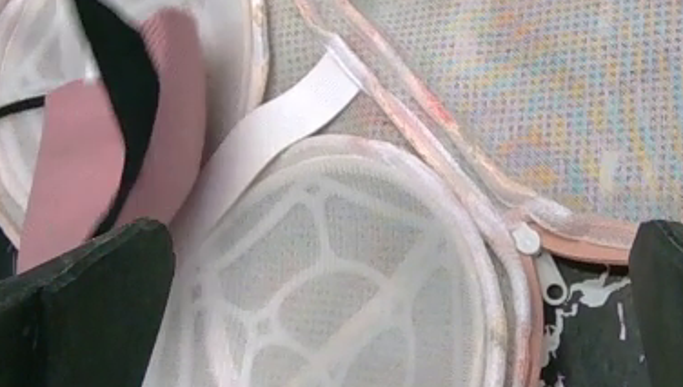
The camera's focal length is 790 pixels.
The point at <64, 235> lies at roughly 30 centimetres from the camera.
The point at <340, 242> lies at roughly 28 centimetres from the camera.
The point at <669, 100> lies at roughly 24 centimetres from the camera.
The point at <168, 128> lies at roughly 29 centimetres from the camera.
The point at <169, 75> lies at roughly 29 centimetres from the camera.
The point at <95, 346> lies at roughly 12 centimetres from the camera.
